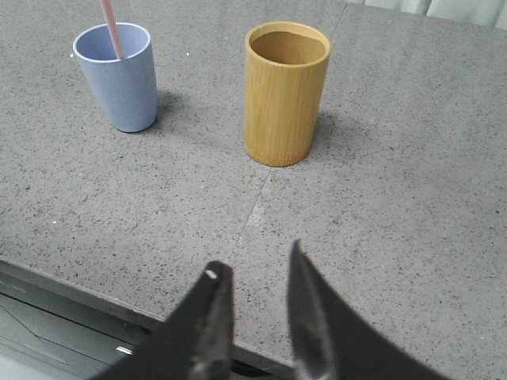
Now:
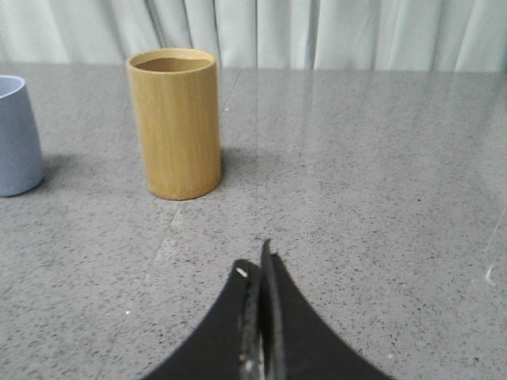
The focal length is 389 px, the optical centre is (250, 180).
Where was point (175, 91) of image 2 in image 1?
[289, 81]
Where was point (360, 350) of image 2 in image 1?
[403, 348]
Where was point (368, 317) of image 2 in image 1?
[417, 321]
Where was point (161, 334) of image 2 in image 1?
[249, 294]
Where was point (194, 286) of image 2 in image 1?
[277, 257]
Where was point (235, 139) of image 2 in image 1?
[328, 102]
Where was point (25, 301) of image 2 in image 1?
[149, 240]
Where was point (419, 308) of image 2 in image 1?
[463, 323]
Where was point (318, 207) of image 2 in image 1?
[397, 199]
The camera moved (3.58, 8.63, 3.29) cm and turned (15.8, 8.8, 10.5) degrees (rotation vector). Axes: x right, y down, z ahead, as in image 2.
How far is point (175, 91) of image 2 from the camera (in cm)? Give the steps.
Match in image 1: (289, 81)
Lens distortion: small
Without the rotation = (289, 81) rotated by (-15.8, -8.8, -10.5) degrees = (220, 190)
Shift in y = 190 - 91 = 99 px
Pixels from centre = 190 - 180 = 10 px
Depth = (focal length * move down - pixels from centre * move ahead) / shift = (389 * 8.63 - 10 * 3.29) / 99 = (3357.07 - 32.9) / 99 = 3324.17 / 99 = 33.6 cm
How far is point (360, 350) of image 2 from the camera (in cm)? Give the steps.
Match in image 1: (403, 348)
Lens distortion: small
Without the rotation = (403, 348) rotated by (-15.8, -8.8, -10.5) degrees = (397, 449)
Shift in y = 449 - 350 = 99 px
Pixels from centre = 449 - 180 = 269 px
Depth = (focal length * move down - pixels from centre * move ahead) / shift = (389 * 8.63 - 269 * 3.29) / 99 = (3357.07 - 885.01) / 99 = 2472.06 / 99 = 25.0 cm
